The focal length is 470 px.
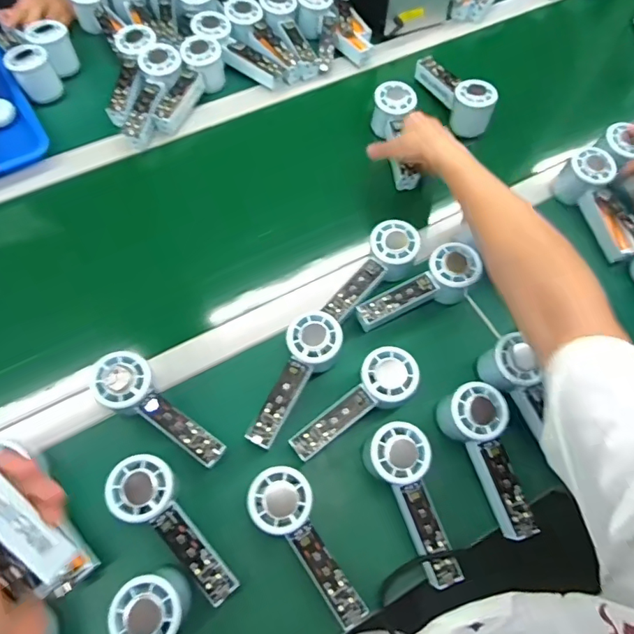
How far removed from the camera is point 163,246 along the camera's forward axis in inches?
41.56

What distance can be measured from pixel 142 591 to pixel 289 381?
22.5cm

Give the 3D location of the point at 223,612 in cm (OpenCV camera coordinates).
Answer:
(-9.2, 29.0, 46.5)

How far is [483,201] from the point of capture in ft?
1.54

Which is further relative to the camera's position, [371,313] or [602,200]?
[602,200]

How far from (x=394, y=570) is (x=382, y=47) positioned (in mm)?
772

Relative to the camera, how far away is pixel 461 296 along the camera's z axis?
1.918ft

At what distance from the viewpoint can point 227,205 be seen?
3.529 feet

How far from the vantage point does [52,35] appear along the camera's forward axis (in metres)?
0.70

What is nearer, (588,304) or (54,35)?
(588,304)

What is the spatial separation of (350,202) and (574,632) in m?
0.93

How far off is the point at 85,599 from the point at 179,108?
613 millimetres

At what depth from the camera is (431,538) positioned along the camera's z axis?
44.6 cm

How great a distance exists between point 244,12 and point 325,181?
39.3cm

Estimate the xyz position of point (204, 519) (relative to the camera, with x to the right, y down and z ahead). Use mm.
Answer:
(-118, 212, 495)

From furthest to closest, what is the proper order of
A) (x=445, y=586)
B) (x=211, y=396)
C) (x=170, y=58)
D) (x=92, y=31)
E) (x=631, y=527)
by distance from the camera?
(x=92, y=31) → (x=170, y=58) → (x=211, y=396) → (x=445, y=586) → (x=631, y=527)

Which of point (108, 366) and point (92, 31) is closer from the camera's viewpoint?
point (108, 366)

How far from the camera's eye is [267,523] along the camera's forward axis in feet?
1.40

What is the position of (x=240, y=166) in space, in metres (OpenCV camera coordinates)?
(-0.167, -0.329, 1.038)

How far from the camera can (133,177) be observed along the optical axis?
95.2 cm

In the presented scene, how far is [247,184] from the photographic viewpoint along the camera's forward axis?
106.2 centimetres

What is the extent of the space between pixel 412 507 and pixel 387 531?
51 millimetres

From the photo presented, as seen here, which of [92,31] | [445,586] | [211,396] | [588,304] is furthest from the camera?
[92,31]
